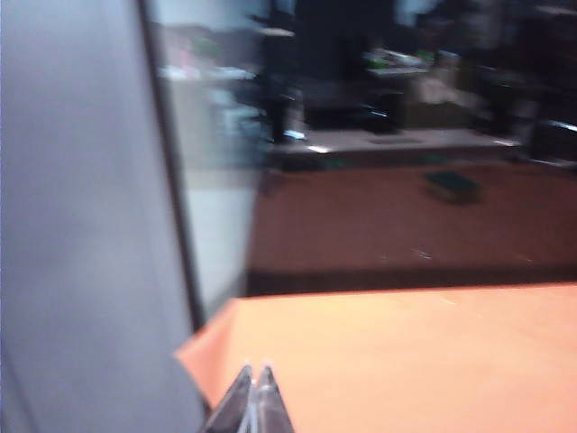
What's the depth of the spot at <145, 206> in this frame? Its depth is about 477 millimetres.
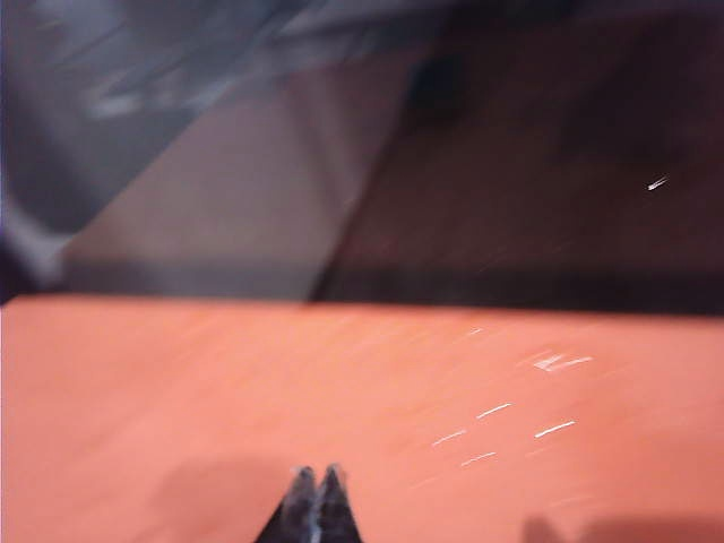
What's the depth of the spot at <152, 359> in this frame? Its depth is about 444 millimetres.
